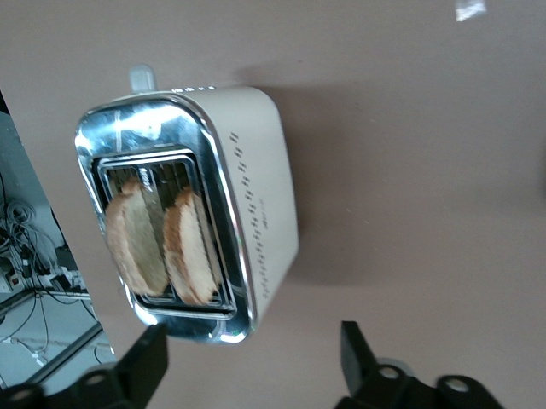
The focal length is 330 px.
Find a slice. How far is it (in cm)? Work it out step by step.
Position in the image: (133, 246)
Edges: (120, 193), (147, 294)
Apparent size = √((147 - 120)² + (294 - 193)²) = 105 px
Actual size ≈ 9.2 cm
Distance from the camera = focal length · actual size / apparent size = 330 · 9.2 / 105 = 28.9 cm
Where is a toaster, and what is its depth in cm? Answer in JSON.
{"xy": [211, 141], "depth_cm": 25.7}
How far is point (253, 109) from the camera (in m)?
0.34
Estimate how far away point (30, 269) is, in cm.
185.5
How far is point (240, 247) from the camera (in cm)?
28.9
